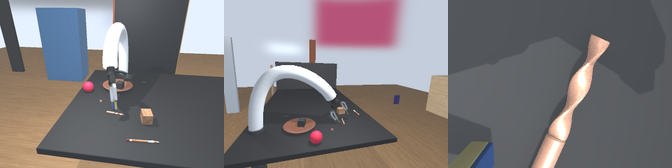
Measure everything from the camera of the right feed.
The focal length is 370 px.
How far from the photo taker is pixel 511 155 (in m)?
0.172

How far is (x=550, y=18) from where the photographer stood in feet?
0.528

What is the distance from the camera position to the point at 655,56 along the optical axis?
191 mm

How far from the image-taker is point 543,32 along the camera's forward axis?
16.1cm

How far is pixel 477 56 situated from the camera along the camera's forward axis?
0.153 m

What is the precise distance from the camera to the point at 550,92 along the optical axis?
0.171 metres

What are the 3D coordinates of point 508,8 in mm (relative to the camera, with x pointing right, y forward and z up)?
(-21, 152, 31)

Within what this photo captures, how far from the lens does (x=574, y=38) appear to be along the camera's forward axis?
0.168 metres

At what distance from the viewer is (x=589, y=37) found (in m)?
0.171

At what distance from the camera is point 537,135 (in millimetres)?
174

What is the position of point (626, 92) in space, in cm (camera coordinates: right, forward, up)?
(3.5, 18.9, -0.5)
